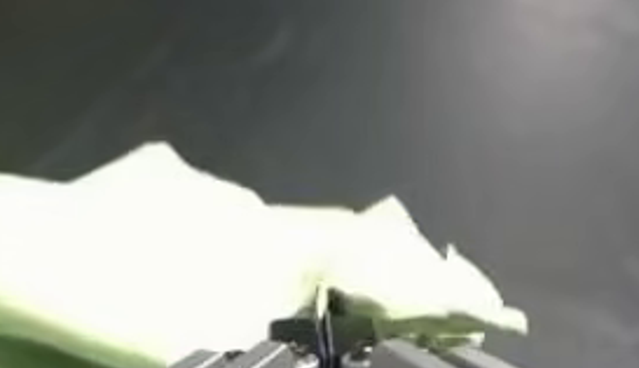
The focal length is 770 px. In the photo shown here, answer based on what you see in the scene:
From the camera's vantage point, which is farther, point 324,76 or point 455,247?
point 324,76

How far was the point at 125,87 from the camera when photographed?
14.47 inches

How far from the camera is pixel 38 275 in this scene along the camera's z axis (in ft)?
0.825

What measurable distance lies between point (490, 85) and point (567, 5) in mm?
104

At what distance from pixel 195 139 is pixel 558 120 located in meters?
0.177

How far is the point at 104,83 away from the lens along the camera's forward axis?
1.210 feet

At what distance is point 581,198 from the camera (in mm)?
345

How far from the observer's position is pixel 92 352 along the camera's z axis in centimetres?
26.2

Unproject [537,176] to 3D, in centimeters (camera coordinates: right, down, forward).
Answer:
(9.7, -0.3, 35.2)

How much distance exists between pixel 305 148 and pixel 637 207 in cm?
14.8

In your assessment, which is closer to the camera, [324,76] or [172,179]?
[172,179]

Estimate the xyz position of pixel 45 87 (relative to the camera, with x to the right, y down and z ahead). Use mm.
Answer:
(-132, -46, 362)

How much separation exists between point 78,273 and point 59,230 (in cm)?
2.3

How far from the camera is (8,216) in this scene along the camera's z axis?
272mm

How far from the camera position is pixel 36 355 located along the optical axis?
0.259 metres

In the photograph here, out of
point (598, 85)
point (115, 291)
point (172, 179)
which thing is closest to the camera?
point (115, 291)

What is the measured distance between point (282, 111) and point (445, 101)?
0.270 feet

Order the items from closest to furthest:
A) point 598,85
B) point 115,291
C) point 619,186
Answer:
point 115,291, point 619,186, point 598,85

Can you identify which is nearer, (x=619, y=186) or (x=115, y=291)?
(x=115, y=291)

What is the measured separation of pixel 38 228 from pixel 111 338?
0.048 m

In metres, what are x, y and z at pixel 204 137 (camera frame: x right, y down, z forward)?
(-0.052, -0.021, 0.348)

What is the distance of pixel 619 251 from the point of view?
1.063ft

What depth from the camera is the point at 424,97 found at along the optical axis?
0.385 m
